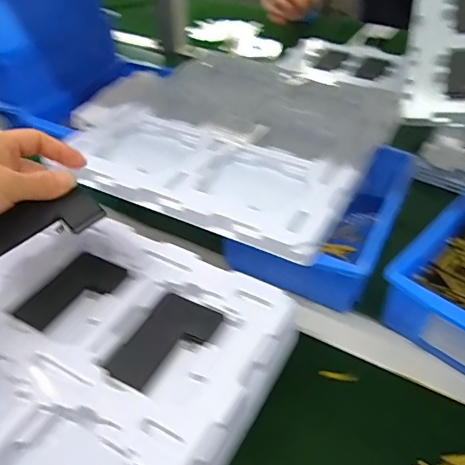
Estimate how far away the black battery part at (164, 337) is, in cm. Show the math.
Edge pixels: (199, 304), (126, 385)
True size ≈ 8.0 cm
Size in the image = √((199 - 126)² + (385 - 304)²) = 109 px
Focal length ≈ 450 px
Distance = focal length × true size / size in the image = 450 × 8.0 / 109 = 33.0 cm
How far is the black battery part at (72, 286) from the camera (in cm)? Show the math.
Edge pixels: (32, 327), (109, 262)
True size ≈ 8.2 cm
Size in the image = √((109 - 32)² + (327 - 262)²) = 101 px
Distance = focal length × true size / size in the image = 450 × 8.2 / 101 = 36.5 cm
